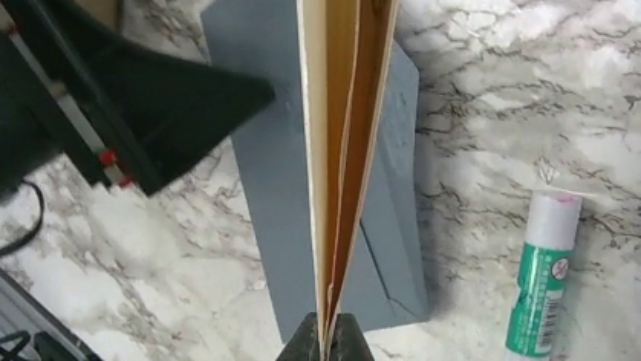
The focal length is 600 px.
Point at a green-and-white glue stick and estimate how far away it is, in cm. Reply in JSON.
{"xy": [542, 288], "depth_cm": 24.5}
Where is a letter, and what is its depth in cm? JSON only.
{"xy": [351, 60], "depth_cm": 11.5}
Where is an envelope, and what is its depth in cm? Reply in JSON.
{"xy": [280, 182], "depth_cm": 36.0}
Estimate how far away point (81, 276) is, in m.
0.548
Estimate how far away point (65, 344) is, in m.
0.592
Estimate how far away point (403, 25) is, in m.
0.291
